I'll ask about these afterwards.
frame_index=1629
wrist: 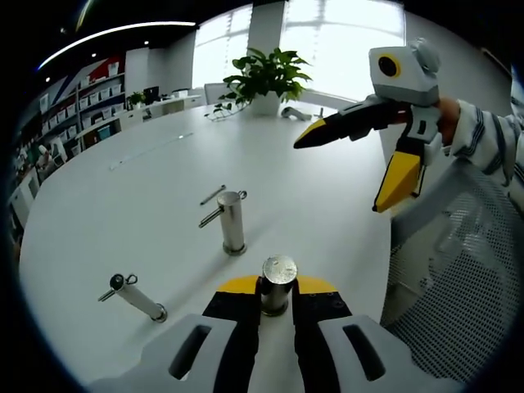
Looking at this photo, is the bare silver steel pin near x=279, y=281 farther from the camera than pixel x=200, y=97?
no
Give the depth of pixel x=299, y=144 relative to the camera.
196 millimeters
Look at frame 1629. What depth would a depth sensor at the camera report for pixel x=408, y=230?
205 millimeters
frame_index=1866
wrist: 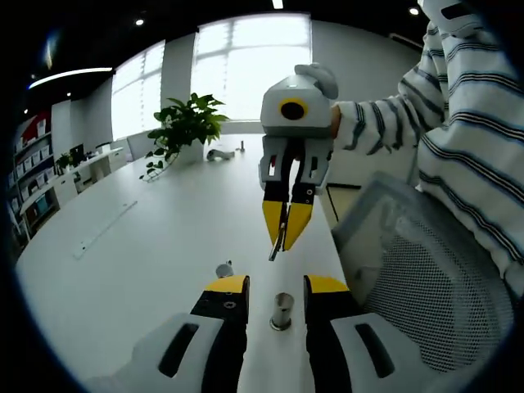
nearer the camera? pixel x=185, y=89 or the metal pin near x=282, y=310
the metal pin near x=282, y=310
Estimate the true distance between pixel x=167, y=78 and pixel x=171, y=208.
2891 millimeters
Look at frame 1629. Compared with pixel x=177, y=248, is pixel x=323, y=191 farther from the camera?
yes
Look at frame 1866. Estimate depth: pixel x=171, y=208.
412 millimeters
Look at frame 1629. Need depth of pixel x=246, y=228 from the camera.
200 millimeters
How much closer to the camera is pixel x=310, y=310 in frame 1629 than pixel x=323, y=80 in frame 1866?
75 millimeters
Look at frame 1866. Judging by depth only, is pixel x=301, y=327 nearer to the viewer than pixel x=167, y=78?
yes
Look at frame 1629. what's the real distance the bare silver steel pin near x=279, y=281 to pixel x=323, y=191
213 millimeters
